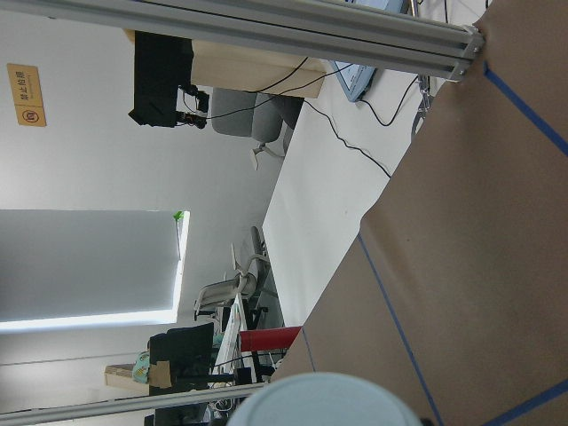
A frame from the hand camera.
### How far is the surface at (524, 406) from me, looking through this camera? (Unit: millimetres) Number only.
476

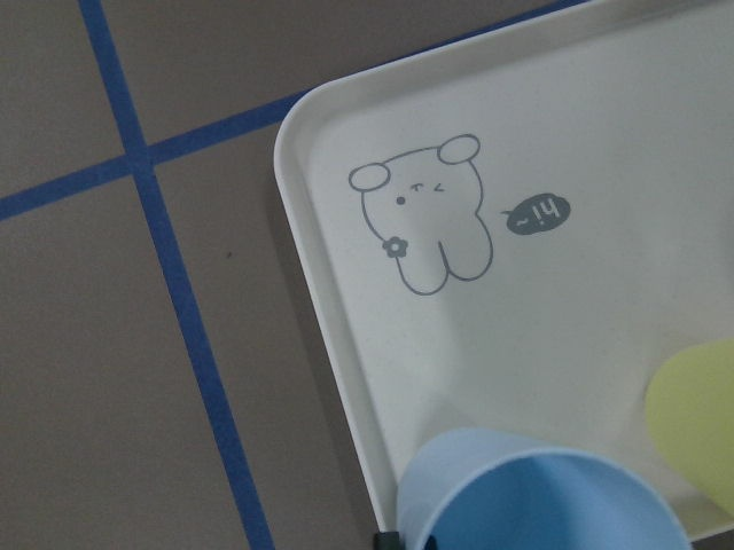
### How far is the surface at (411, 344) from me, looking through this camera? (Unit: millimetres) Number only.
228

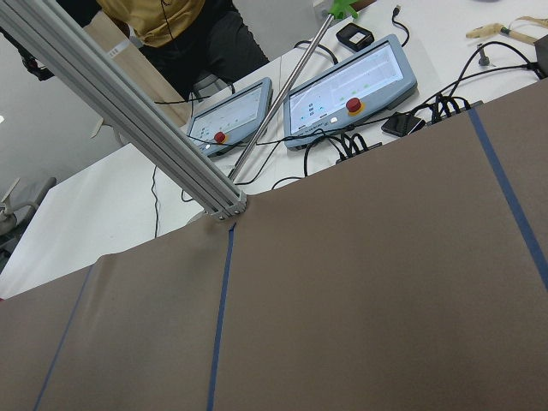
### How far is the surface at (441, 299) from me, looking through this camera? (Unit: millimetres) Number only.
412

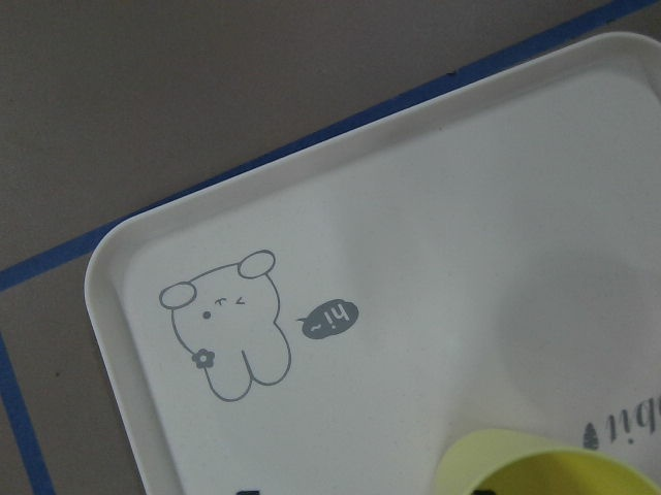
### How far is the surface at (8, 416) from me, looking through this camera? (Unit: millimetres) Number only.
233

